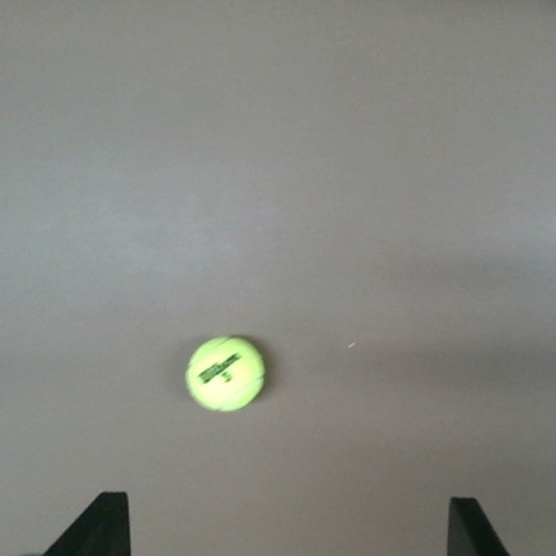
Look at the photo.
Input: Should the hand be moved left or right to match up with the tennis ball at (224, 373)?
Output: left
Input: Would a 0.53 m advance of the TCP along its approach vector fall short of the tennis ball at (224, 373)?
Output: no
